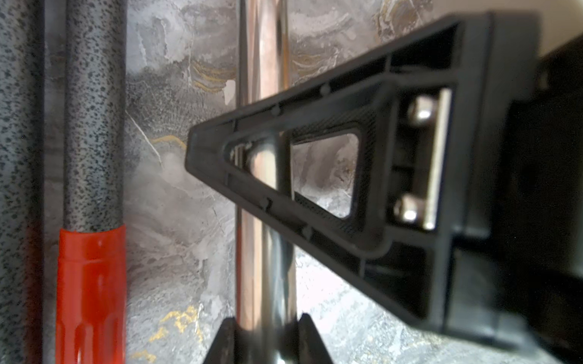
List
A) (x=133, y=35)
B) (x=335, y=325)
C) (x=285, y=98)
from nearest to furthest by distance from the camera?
(x=285, y=98) → (x=133, y=35) → (x=335, y=325)

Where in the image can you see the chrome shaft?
(260, 47)

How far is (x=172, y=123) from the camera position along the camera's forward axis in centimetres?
12.7

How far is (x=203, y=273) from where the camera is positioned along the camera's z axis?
0.440 feet

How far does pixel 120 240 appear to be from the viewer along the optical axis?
10.5 cm

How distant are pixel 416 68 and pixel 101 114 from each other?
0.109 meters

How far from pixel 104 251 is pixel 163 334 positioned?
57mm

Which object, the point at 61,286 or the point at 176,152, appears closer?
the point at 61,286

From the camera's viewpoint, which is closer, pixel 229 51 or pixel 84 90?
pixel 84 90

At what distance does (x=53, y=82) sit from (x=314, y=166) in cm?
13.6

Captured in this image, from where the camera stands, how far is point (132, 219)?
122mm

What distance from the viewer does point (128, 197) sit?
0.396 ft

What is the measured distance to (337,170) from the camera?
0.159 meters

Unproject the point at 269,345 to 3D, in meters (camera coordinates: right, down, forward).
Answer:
(-0.007, 0.045, 0.076)

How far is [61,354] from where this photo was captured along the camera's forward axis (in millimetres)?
95

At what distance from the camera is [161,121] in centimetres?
12.5

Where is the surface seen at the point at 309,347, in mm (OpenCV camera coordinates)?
(4, 41, 69)
